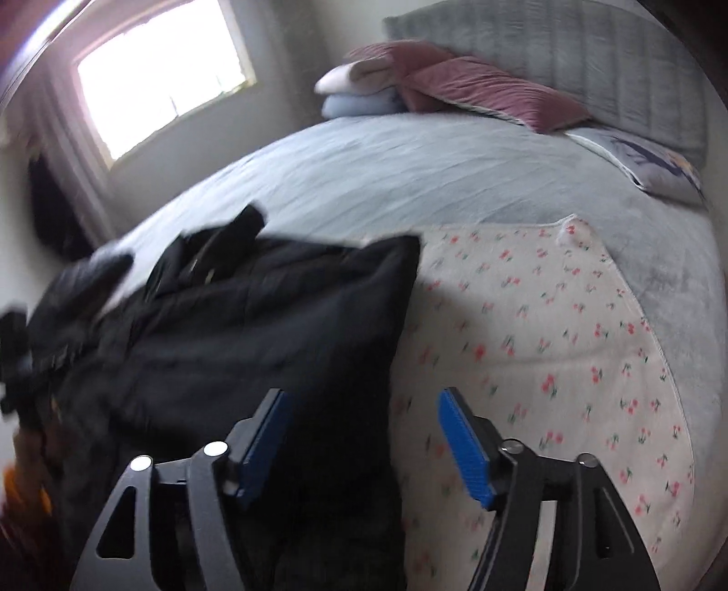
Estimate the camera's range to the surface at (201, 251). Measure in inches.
13.3 inches
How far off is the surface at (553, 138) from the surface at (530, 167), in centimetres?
30.1 centimetres
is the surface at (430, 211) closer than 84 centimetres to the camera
yes
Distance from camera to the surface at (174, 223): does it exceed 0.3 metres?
yes
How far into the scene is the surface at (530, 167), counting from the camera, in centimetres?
41.0 centimetres
